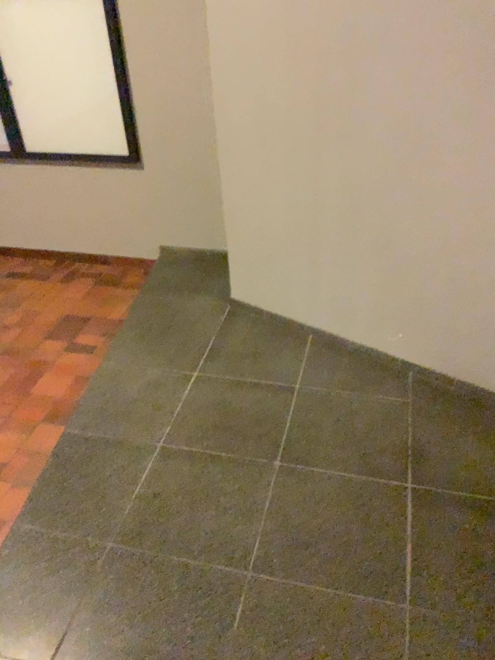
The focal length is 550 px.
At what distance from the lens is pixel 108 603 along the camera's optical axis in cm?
201

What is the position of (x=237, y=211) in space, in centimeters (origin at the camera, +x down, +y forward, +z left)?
(-65, 323, 5)

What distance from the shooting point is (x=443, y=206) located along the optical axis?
2.46 m

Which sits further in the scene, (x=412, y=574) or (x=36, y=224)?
(x=36, y=224)

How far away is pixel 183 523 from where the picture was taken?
2279 mm

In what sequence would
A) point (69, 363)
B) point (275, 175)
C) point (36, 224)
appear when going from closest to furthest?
1. point (275, 175)
2. point (69, 363)
3. point (36, 224)

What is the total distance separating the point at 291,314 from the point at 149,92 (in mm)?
1774

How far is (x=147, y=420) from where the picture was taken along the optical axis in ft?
9.18

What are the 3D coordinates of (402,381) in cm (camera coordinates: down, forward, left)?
(31, 293, -83)

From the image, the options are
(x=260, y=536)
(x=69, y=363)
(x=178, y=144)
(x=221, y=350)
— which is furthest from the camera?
(x=178, y=144)

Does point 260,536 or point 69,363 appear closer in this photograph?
point 260,536

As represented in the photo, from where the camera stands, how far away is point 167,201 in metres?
4.10

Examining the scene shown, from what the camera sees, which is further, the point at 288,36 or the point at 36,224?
the point at 36,224

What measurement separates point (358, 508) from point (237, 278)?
1698 millimetres

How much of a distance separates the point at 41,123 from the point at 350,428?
3095 millimetres

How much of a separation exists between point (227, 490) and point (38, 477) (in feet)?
2.92

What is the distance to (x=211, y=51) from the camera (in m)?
2.81

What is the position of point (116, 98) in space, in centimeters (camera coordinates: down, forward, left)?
(-152, 372, 88)

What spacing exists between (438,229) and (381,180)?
1.14ft

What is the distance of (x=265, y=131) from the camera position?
285 cm

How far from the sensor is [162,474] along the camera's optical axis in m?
2.50

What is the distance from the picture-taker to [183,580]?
2074 mm

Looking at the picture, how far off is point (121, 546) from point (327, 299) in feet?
5.58
